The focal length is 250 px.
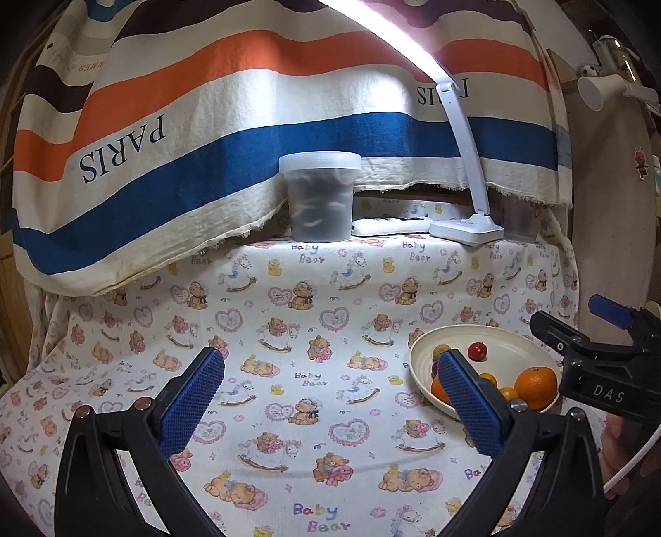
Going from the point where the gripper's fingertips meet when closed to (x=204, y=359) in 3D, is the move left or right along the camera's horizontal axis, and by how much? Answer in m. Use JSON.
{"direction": "left", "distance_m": 0.051}

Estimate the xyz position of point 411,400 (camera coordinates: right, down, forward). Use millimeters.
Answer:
(85, 128, 228)

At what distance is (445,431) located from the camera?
17.9 centimetres

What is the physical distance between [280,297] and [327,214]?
111mm

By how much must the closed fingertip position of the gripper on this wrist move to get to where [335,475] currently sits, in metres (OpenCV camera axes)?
(0.005, 0.116, 0.018)

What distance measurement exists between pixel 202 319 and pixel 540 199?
49.4cm

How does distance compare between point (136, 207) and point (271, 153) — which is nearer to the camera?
point (136, 207)

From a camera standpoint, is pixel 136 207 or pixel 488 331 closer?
pixel 136 207

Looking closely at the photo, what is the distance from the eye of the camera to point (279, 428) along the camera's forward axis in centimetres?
19.7

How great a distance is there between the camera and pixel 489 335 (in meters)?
0.30

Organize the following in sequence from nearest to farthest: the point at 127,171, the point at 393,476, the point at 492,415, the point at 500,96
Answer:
the point at 492,415, the point at 393,476, the point at 127,171, the point at 500,96

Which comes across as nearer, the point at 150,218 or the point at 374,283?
the point at 150,218

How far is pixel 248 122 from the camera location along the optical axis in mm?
227

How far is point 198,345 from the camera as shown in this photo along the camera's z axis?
28.9 cm

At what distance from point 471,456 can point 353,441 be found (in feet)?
0.34

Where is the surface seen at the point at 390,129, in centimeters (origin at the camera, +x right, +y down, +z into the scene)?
(8.1, -19.2, 28.7)

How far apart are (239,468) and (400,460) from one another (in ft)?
0.42

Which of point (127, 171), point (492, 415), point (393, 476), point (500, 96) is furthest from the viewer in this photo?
point (500, 96)

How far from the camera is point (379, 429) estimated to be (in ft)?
0.64

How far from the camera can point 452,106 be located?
0.819 ft

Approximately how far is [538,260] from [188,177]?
0.52 m

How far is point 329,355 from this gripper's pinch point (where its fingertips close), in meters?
0.18

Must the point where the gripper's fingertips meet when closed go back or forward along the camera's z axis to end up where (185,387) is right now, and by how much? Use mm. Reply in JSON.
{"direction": "back", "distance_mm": 56}

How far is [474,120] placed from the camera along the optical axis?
27.1 centimetres

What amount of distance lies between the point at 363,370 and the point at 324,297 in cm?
10.0

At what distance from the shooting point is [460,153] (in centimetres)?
30.2

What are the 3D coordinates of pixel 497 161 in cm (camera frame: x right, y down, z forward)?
(24.2, -16.4, 27.7)
